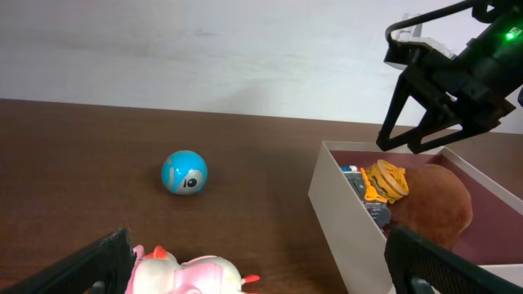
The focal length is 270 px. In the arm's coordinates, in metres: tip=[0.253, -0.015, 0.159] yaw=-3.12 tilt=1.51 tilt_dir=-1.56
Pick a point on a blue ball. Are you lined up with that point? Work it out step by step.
Blue ball: pixel (184, 168)
Going straight down, the gripper lands: below the picture
Gap right in the picture: about -0.082 m
Gap up in the picture: about 0.210 m
Picture right, in the arm's axes = (cos(yaw), sin(yaw)) = (cos(-3.12), sin(-3.12)) = (-1.000, -0.022)
Picture up, in the arm's axes = (-sin(yaw), cos(yaw)) = (0.022, -1.000)
Move = gap right * picture right + gap up * picture up = -0.082 * (-1.000, -0.022) + 0.210 * (0.022, -1.000) = (0.087, -0.208) m
Target = tip + move = (0.253, -0.015) + (0.087, -0.208) = (0.340, -0.223) m
Distance to move = sqrt(0.087^2 + (-0.208)^2) = 0.225 m
Lined up (within 0.02 m)? 0.225 >= 0.02, so no
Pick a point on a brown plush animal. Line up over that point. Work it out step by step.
Brown plush animal: pixel (433, 211)
Going straight down, the gripper lands: below the picture
Gap right in the picture: about 0.213 m
Gap up in the picture: about 0.161 m
Picture right, in the arm's axes = (cos(yaw), sin(yaw)) = (cos(-3.12), sin(-3.12)) = (-1.000, -0.022)
Picture up, in the arm's axes = (-sin(yaw), cos(yaw)) = (0.022, -1.000)
Move = gap right * picture right + gap up * picture up = 0.213 * (-1.000, -0.022) + 0.161 * (0.022, -1.000) = (-0.209, -0.166) m
Target = tip + move = (0.253, -0.015) + (-0.209, -0.166) = (0.044, -0.181) m
Distance to move = sqrt((-0.209)^2 + (-0.166)^2) = 0.267 m
Lined up before moving (within 0.02 m)? 0.267 >= 0.02, so no
